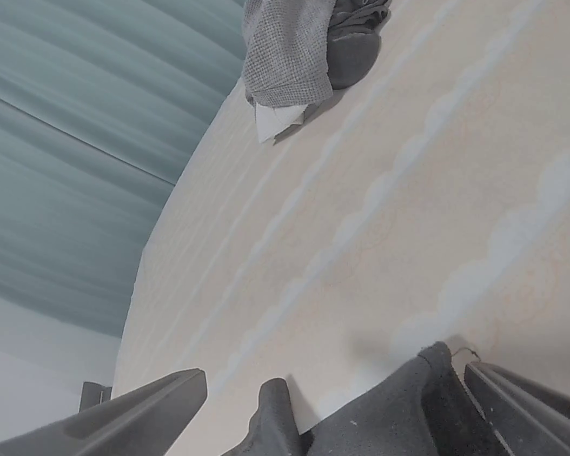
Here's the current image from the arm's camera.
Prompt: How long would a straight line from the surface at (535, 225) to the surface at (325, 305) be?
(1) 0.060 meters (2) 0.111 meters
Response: (2)

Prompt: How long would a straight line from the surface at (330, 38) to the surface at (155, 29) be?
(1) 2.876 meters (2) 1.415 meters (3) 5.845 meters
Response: (2)

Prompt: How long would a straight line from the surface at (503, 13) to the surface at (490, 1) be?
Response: 0.024 meters.

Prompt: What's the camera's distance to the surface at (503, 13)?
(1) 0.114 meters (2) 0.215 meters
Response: (1)

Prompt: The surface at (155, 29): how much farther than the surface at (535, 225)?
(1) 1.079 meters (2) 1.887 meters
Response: (1)

